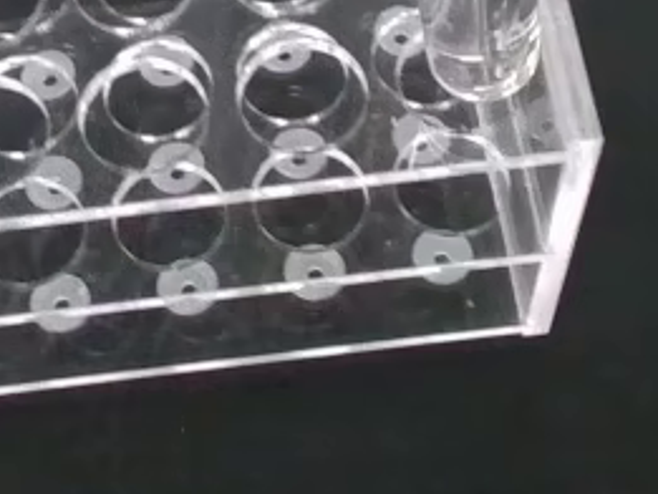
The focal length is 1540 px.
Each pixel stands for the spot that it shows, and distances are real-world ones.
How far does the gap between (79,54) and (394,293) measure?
7.4 centimetres

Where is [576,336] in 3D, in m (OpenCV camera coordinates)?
(0.044, 0.016, 0.284)

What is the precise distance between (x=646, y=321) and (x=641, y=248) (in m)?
0.014

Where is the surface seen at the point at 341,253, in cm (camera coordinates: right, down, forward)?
(0.2, 0.1, 28.5)

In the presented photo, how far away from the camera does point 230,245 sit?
28.5cm

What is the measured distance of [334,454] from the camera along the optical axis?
27.5 cm

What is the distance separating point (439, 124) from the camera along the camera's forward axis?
0.280 meters

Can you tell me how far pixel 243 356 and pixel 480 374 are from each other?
0.140 feet

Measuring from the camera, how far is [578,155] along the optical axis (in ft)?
0.728

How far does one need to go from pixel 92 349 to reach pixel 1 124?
0.045m

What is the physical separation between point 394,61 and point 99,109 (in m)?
0.056

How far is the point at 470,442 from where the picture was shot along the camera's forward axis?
0.276m

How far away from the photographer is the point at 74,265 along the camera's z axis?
0.282m

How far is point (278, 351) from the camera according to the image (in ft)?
0.925

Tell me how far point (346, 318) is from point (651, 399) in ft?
0.181

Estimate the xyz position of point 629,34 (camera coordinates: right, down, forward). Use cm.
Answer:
(6.0, -4.3, 31.1)

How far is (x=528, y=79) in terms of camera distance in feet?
0.787

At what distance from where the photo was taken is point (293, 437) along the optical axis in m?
0.276
